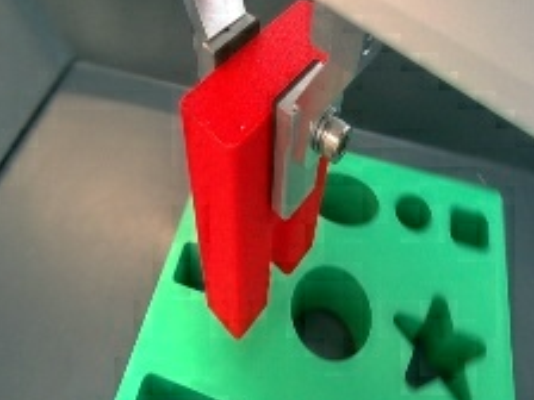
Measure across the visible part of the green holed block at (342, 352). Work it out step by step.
Real size: about 23.8 cm
Edge pixels: (134, 352), (511, 352)
Apparent size = 511 - 134 = 377 px
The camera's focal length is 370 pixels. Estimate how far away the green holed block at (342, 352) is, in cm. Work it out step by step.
Depth = focal length * real size / apparent size = 370 * 23.8 / 377 = 23.4 cm
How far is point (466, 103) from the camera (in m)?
0.334
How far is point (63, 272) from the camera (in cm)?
32.5
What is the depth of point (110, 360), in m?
0.290
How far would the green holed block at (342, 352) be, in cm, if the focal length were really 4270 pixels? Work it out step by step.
Depth = focal length * real size / apparent size = 4270 * 23.8 / 377 = 269.6 cm
